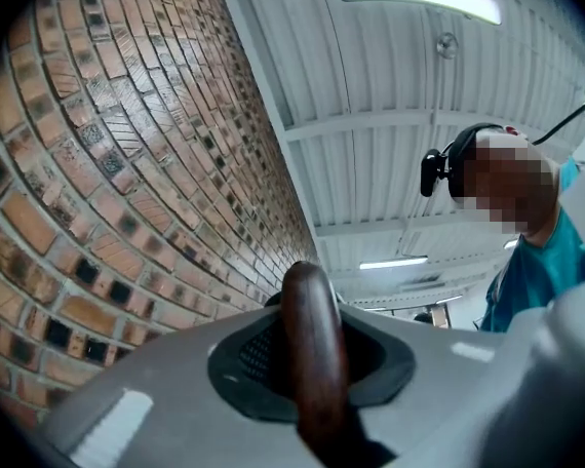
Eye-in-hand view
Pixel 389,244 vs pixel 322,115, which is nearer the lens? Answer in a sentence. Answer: Pixel 322,115 is closer to the camera.
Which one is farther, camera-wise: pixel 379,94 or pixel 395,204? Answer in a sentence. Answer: The more distant is pixel 395,204.
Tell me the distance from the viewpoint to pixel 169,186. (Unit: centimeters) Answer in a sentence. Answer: Pixel 169,186 sits about 31.8 cm away.
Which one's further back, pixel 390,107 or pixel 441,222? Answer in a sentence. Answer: I'd go with pixel 441,222.
